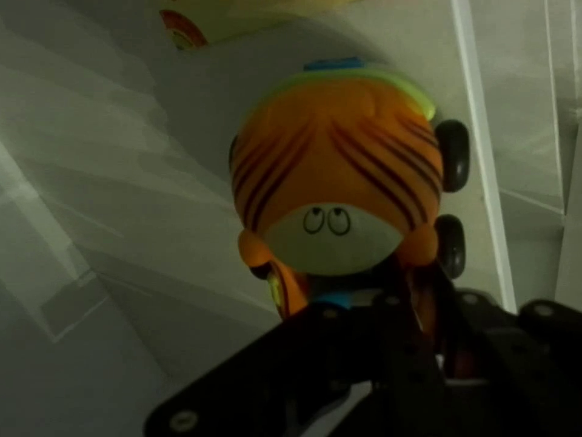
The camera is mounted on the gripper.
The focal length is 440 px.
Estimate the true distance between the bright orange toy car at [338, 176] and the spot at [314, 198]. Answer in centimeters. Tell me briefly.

Approximately 1.0 cm.

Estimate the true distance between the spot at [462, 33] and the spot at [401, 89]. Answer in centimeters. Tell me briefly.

Approximately 4.6 cm.

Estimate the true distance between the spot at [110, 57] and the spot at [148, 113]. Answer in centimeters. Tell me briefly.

Approximately 3.7 cm.

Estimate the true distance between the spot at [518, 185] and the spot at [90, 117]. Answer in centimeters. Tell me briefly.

Approximately 42.3 cm.

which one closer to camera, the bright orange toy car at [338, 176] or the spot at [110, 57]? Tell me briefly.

Pretty sure it's the bright orange toy car at [338, 176].

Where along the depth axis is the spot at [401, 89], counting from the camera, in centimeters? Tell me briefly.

It's about 14.7 cm away.

